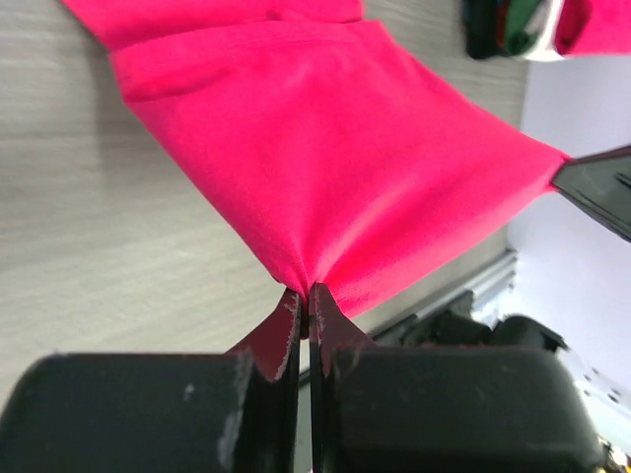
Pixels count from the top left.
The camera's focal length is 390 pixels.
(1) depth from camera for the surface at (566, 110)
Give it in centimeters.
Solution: 64 centimeters
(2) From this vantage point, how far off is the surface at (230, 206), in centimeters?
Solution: 16 centimeters
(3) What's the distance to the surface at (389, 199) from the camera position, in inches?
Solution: 8 inches
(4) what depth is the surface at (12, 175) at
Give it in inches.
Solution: 7 inches
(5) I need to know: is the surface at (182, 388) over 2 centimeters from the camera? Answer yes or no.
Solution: yes
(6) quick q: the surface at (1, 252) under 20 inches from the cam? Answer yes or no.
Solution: yes
